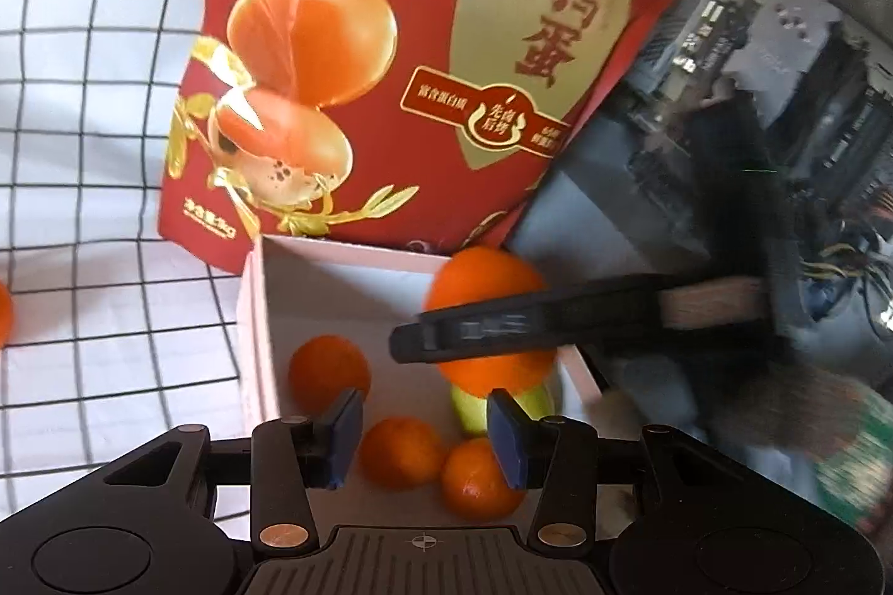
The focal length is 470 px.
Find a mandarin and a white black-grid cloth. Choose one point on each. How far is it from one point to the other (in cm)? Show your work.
Mandarin: at (401, 453), depth ~ 22.1 cm
White black-grid cloth: at (48, 87), depth ~ 21.0 cm
Offset across the image ~ 30.9 cm
Depth offset = 22.1 - 21.0 = 1.1 cm
Total distance = sqrt(offset across the image**2 + depth offset**2) = sqrt(30.9**2 + 1.1**2) = 30.9 cm
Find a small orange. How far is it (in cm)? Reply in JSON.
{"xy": [475, 490], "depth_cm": 22.5}
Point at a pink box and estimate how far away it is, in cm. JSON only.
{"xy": [303, 288], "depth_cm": 27.1}
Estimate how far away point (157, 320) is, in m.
0.249
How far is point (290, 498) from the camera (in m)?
0.070
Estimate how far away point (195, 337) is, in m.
0.255
